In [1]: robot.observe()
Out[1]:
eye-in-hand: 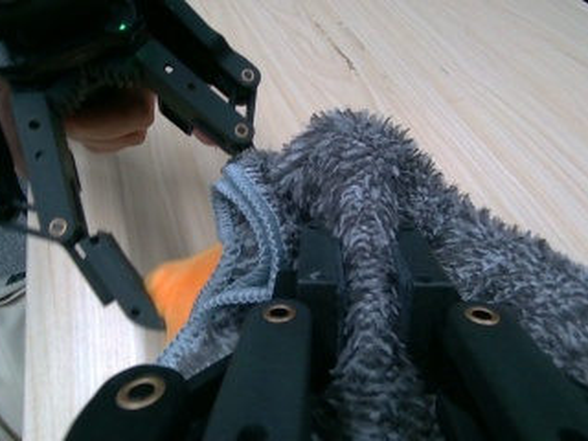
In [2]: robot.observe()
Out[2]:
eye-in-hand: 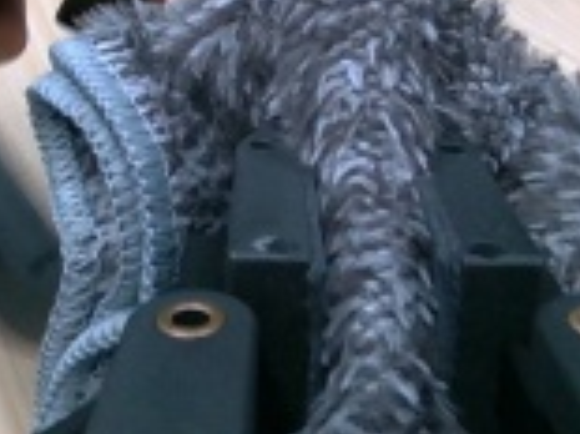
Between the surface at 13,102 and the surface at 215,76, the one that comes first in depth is the surface at 215,76.
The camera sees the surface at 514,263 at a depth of 7.6 cm.
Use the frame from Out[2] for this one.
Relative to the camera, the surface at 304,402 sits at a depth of 8.1 cm.
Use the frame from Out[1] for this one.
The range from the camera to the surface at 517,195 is 25.8 cm.
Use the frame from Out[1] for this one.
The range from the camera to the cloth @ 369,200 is 9.7 cm.
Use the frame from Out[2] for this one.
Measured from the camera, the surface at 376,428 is 7.8 cm away.
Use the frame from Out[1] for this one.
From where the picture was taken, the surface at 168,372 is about 6.2 cm away.
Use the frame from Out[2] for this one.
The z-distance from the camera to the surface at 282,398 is 8.0 cm.
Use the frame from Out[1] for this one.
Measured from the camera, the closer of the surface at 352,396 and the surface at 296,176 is the surface at 352,396.
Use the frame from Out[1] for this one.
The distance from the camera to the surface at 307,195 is 10.6 cm.
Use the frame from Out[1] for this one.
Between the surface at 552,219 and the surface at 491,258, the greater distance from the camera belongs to the surface at 552,219.
